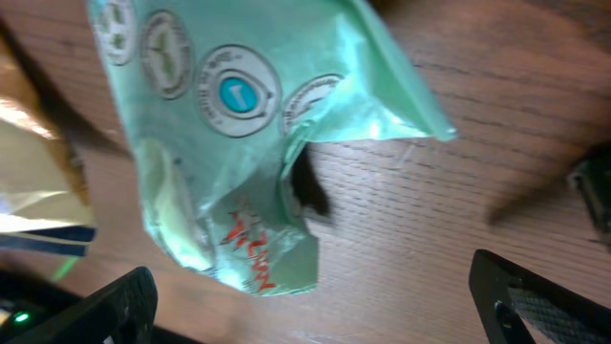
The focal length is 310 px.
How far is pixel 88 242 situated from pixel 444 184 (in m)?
0.14

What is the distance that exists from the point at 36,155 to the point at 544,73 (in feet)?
0.52

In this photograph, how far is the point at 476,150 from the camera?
0.08 m

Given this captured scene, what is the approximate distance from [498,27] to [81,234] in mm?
153

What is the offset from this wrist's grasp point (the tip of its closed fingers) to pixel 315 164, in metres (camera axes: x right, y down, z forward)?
(0.004, -0.037, 0.008)

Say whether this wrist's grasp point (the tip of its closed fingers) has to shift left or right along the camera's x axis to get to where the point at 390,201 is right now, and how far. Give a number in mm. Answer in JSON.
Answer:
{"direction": "right", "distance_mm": 30}

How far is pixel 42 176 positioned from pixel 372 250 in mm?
132

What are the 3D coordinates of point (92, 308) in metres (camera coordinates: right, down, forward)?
(-0.048, 0.031, 0.070)

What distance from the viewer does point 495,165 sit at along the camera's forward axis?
83mm

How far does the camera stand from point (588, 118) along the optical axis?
0.07 m

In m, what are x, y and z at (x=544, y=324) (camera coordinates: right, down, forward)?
(0.052, 0.033, 0.066)

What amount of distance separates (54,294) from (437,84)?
50.7cm

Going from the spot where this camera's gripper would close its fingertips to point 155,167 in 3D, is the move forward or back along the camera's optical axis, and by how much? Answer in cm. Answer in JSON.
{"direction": "back", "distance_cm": 3.3}

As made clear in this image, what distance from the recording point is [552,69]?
6.3 cm

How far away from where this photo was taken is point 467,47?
65 millimetres

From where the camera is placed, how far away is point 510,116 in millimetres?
73

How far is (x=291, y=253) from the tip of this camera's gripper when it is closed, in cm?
1.3

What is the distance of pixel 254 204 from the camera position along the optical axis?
78 millimetres

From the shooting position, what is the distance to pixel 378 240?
0.12 m

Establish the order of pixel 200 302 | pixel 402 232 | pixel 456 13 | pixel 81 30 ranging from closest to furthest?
pixel 456 13
pixel 81 30
pixel 402 232
pixel 200 302

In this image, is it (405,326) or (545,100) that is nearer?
(545,100)

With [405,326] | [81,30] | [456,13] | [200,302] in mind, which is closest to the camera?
[456,13]

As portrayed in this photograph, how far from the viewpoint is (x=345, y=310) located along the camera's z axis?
179 millimetres

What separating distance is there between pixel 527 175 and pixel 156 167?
0.09 metres

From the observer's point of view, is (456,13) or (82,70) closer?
(456,13)

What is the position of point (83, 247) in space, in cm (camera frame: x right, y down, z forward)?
(-8.7, 3.1, 12.2)

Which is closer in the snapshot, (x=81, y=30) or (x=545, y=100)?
(x=545, y=100)
